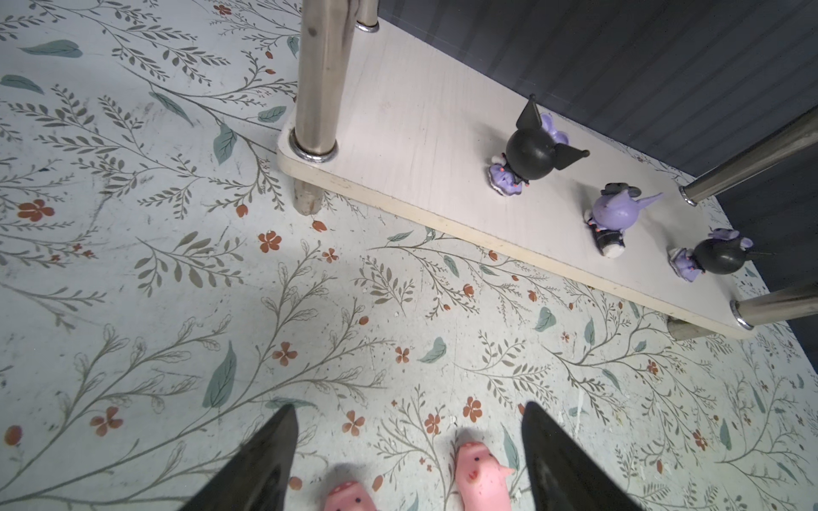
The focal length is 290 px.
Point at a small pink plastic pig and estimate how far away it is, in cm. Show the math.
Location: (481, 474)
Edge pixels: (455, 476), (507, 476)
Size in pixels = 507 - 455 = 52 px
Real size ≈ 3.3 cm
Distance from the camera = focal length * real size / size in pixels = 290 * 3.3 / 52 = 18.4 cm
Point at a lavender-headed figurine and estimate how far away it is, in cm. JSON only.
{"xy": [612, 215], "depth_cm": 24.5}
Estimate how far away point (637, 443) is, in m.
0.27
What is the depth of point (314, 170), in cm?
18.3
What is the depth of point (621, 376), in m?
0.30
